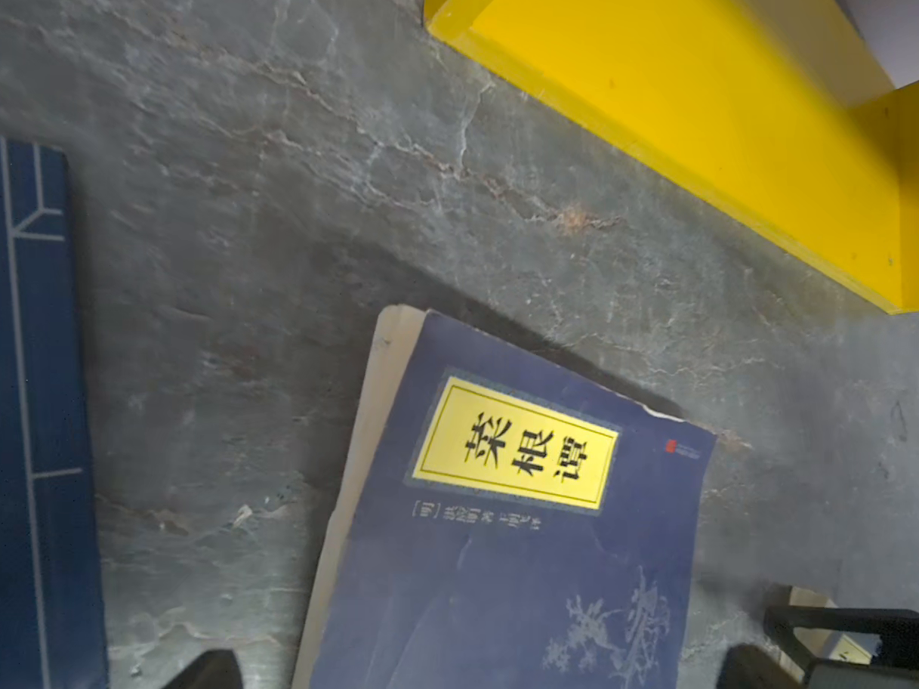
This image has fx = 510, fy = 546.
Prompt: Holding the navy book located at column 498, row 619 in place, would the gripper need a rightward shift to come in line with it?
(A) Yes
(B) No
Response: (A) Yes

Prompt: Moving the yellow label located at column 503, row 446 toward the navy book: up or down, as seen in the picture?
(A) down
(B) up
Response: (A) down

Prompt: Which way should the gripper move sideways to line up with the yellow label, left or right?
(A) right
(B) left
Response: (A) right

